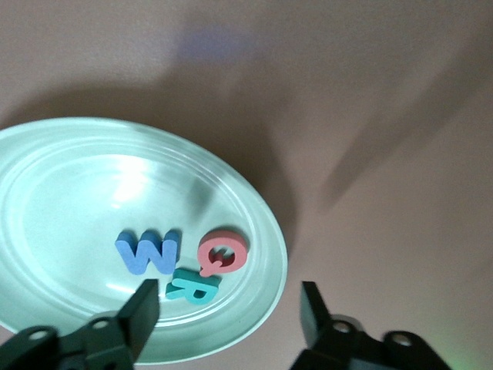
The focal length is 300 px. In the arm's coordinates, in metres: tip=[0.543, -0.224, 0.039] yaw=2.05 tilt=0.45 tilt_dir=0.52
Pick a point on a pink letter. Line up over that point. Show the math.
Pink letter: pixel (212, 262)
Spot straight below the gripper: (231, 255)
Gap right in the image ≈ -0.012 m
Gap up in the image ≈ -0.006 m
Image right, in the arm's axes = (cos(yaw), sin(yaw)) = (cos(2.05), sin(2.05)) = (-0.461, 0.887)
Image up, in the arm's axes = (-sin(yaw), cos(yaw)) = (-0.887, -0.461)
Move = gap right · image right + gap up · image up = -0.012 · (-0.461, 0.887) + (-0.006) · (-0.887, -0.461) = (0.011, -0.008) m
Target = tip + move = (0.543, -0.224) + (0.011, -0.008) = (0.554, -0.232) m
Distance to move = √(0.011² + (-0.008)²) = 0.014 m
Lined up before moving (within 0.02 m)? 0.014 < 0.02, so yes
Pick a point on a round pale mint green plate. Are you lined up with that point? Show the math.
Round pale mint green plate: pixel (82, 180)
Spot straight below the gripper: (231, 255)
Gap right in the image ≈ -0.082 m
Gap up in the image ≈ 0.056 m
Image right, in the arm's axes = (cos(yaw), sin(yaw)) = (cos(2.05), sin(2.05)) = (-0.461, 0.887)
Image up, in the arm's axes = (-sin(yaw), cos(yaw)) = (-0.887, -0.461)
Move = gap right · image right + gap up · image up = -0.082 · (-0.461, 0.887) + 0.056 · (-0.887, -0.461) = (-0.012, -0.099) m
Target = tip + move = (0.543, -0.224) + (-0.012, -0.099) = (0.531, -0.323) m
Distance to move = √((-0.012)² + (-0.099)²) = 0.100 m
Lined up (within 0.02 m)? 0.100 ≥ 0.02, so no
